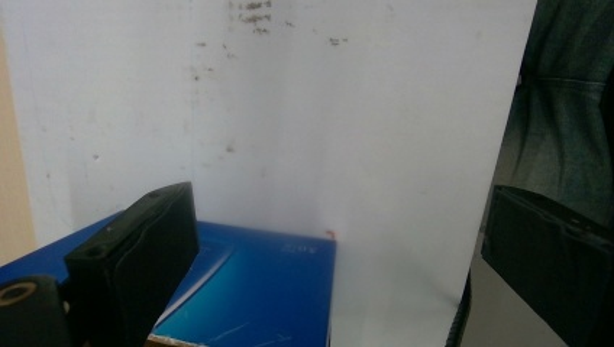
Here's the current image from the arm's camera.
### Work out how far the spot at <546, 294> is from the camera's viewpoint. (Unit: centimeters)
7.3 centimeters

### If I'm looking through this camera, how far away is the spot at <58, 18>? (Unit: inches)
12.2 inches

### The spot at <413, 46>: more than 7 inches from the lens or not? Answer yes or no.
Yes

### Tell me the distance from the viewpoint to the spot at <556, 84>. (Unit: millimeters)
385 millimeters

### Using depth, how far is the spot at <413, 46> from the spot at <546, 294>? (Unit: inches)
9.9 inches

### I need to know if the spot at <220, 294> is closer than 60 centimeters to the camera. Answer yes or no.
Yes

